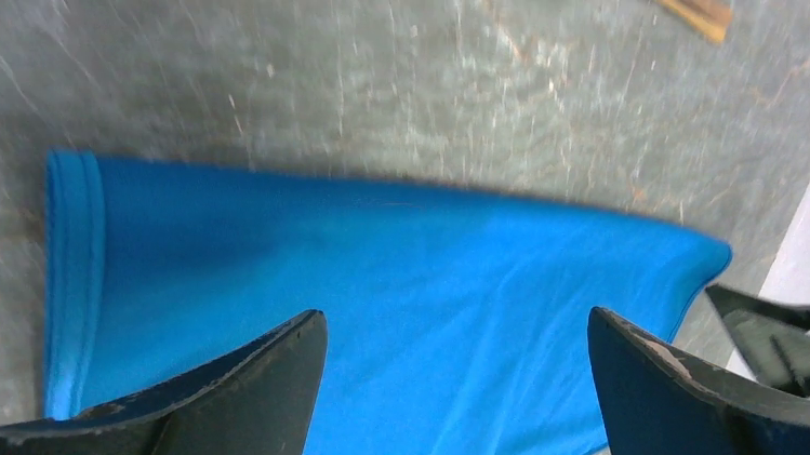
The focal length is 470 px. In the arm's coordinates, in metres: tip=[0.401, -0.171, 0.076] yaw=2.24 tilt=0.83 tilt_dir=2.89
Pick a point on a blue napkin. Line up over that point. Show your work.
Blue napkin: pixel (454, 278)
Going straight down, the gripper lands at: (355, 259)
Error right in the image ≈ 0.054 m
Error up in the image ≈ -0.027 m
Image right, in the arm's axes = (cos(yaw), sin(yaw)) = (cos(2.24), sin(2.24)) = (-0.620, 0.784)
Image up, in the arm's axes = (-sin(yaw), cos(yaw)) = (-0.784, -0.620)
Move = error right · image right + error up · image up = 0.054 · (-0.620, 0.784) + (-0.027) · (-0.784, -0.620) = (-0.012, 0.059) m
New position = tip + move = (0.401, -0.171) + (-0.012, 0.059) = (0.389, -0.112) m
Length of the move = √((-0.012)² + 0.059²) = 0.060 m
Lined up before moving (within 0.02 m)? 0.060 ≥ 0.02, so no
